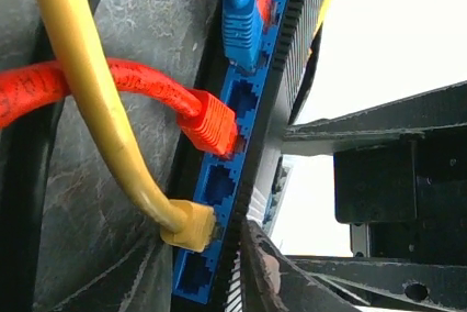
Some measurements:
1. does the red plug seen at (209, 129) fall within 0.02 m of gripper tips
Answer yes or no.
No.
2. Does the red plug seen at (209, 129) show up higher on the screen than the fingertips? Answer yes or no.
Yes.
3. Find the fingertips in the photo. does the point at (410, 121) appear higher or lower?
Higher.
